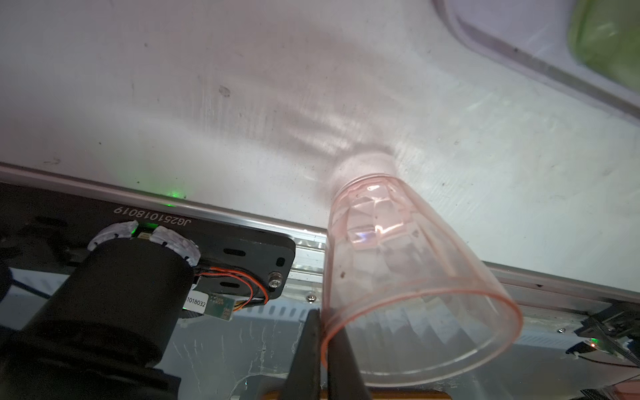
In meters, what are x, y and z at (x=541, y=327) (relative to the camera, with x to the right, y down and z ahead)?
(0.292, 0.163, 0.297)

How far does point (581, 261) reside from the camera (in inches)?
8.70

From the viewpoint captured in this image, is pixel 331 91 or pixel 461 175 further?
pixel 461 175

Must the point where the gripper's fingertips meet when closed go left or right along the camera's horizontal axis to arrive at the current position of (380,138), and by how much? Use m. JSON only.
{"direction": "right", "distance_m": 0.036}

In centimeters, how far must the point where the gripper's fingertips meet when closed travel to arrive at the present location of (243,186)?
9.2

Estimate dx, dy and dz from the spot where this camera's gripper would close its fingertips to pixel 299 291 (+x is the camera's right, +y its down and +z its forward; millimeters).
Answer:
(-20, 33, 118)

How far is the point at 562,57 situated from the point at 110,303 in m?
0.254

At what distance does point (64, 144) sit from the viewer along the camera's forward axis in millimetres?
124

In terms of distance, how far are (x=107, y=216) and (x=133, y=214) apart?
1.3 cm

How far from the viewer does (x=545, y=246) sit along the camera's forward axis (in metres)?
0.203

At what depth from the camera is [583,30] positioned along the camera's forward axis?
103 millimetres

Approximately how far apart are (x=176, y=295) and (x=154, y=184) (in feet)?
0.230

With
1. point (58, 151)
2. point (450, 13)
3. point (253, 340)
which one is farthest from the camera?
point (253, 340)

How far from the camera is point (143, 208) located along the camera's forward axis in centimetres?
14.9

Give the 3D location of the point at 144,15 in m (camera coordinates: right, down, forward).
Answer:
(-0.075, -0.072, 0.094)

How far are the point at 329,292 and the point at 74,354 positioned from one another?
0.121 m

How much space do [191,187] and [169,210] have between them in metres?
0.026

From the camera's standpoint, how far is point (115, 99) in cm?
11.2

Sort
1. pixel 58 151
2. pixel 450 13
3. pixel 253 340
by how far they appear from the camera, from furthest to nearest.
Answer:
pixel 253 340 → pixel 58 151 → pixel 450 13

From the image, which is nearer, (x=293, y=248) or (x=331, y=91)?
(x=331, y=91)

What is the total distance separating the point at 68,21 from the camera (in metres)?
0.094

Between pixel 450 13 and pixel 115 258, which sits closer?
pixel 450 13

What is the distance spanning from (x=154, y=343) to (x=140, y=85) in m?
0.130

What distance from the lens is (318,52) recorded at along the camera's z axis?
10.6 cm

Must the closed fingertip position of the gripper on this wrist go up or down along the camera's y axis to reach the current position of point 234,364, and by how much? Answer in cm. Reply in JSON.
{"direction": "down", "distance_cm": 15.9}

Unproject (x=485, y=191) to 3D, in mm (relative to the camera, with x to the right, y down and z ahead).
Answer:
(118, -4, 161)

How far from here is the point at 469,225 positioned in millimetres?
181
